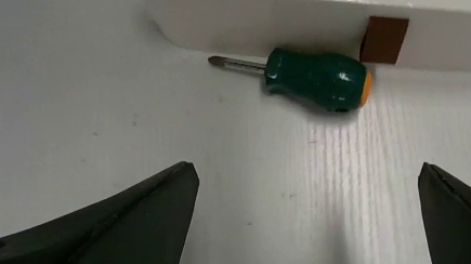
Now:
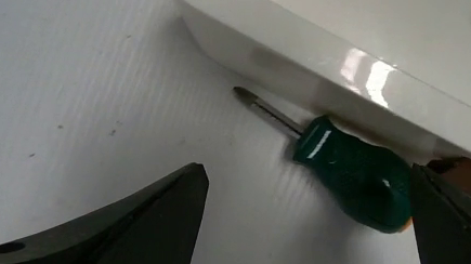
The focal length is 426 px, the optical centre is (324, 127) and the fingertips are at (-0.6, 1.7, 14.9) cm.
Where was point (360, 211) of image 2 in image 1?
[328, 100]
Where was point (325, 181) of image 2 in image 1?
[295, 90]
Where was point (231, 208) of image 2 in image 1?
[239, 145]
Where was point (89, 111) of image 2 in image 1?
[111, 115]
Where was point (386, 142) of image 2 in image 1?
[327, 46]
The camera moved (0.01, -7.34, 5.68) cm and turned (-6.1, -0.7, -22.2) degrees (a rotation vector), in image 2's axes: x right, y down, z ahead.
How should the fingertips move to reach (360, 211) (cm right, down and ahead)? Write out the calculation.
In image 1: (328, 100)
Lens distortion: small
Without the rotation = (328, 100) rotated by (6.1, 0.7, 22.2) degrees = (352, 60)
Parallax in y = 60 − 211 = -151 px
Pixels from centre = 60 − 127 = -67 px
Depth = (focal length × move down − pixels from centre × move ahead) / parallax = (426 × (-7.34) − (-67) × 5.68) / (-151) = (-3126.84 − (-380.56)) / (-151) = -2746.28 / (-151) = 18.2 cm
Right of the camera = (x − centre x) × depth / focal length = (360 − 324) × 18.2 / 426 = 1.5 cm
Down from the camera = (y − centre y) × depth / focal length = (211 − 127) × 18.2 / 426 = 3.6 cm
From the fingertips = (right, down, depth) − fingertips = (1.5, 3.6, 18.2) − (-0.6, 1.7, 14.9) = (2.1, 1.9, 3.3) cm
Would the fingertips close on that exact spot? no
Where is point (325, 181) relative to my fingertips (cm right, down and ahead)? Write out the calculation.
In image 1: (295, 90)
Lens distortion: small
Without the rotation = (295, 90) rotated by (6.1, 0.7, 22.2) degrees = (325, 37)
Parallax in y = 37 − 181 = -144 px
Pixels from centre = 37 − 127 = -90 px
Depth = (focal length × move down − pixels from centre × move ahead) / parallax = (426 × (-7.34) − (-90) × 5.68) / (-144) = (-3126.84 − (-511.2)) / (-144) = -2615.64 / (-144) = 18.2 cm
Right of the camera = (x − centre x) × depth / focal length = (325 − 324) × 18.2 / 426 = 0.0 cm
Down from the camera = (y − centre y) × depth / focal length = (181 − 127) × 18.2 / 426 = 2.3 cm
From the fingertips = (right, down, depth) − fingertips = (0.0, 2.3, 18.2) − (-0.6, 1.7, 14.9) = (0.6, 0.6, 3.3) cm
Would the fingertips close on that exact spot? no
